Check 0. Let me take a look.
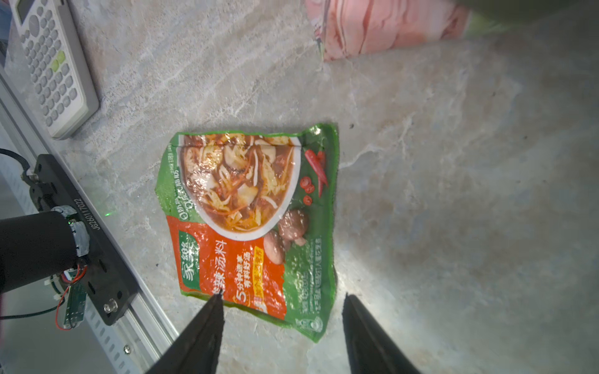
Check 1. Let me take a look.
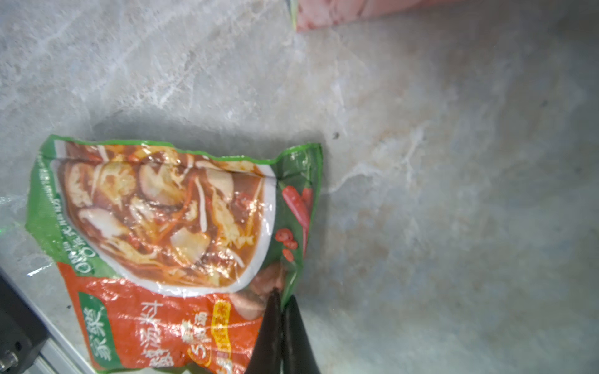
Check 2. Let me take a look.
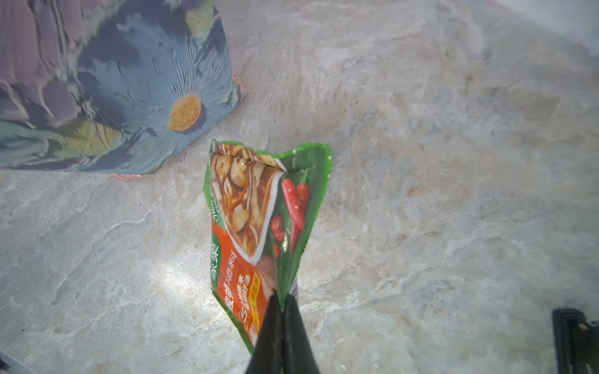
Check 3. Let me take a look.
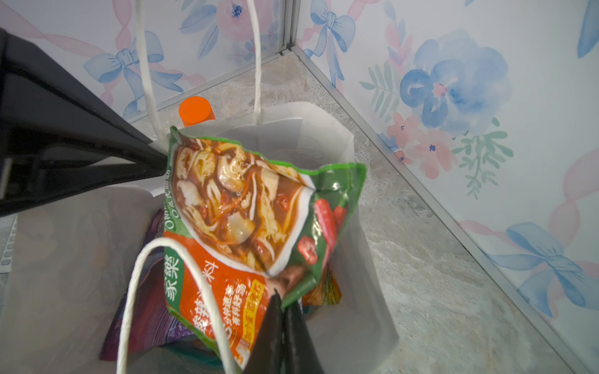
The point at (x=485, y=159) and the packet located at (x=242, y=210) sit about 42.1 cm from each other.
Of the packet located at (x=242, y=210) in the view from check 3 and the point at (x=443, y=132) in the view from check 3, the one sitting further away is the point at (x=443, y=132) in the view from check 3.
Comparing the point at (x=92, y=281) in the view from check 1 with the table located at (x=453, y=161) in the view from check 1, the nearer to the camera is the table located at (x=453, y=161) in the view from check 1.
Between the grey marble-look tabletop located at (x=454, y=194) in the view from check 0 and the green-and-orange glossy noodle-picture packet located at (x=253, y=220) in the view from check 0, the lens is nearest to the grey marble-look tabletop.
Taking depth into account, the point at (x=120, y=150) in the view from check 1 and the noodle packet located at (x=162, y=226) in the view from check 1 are 3.3 cm apart.
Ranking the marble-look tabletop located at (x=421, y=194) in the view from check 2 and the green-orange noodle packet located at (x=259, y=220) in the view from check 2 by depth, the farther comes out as the marble-look tabletop.
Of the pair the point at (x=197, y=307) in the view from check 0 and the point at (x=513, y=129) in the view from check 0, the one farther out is the point at (x=197, y=307) in the view from check 0.
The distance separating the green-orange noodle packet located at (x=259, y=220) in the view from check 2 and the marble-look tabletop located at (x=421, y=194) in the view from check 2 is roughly 27.5 cm.
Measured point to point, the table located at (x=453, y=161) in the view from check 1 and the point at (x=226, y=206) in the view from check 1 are 8.2 cm apart.
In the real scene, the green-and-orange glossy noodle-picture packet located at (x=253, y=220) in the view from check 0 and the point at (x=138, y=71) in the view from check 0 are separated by 16.1 cm, point to point.
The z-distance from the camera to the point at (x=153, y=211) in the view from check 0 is 19.3 cm.
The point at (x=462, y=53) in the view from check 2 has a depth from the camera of 31.0 cm.
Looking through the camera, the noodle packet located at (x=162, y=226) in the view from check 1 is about 8.5 cm away.
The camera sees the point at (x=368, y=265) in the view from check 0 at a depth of 12.4 cm.
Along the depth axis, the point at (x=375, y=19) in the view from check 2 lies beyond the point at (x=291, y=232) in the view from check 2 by 22.7 cm.
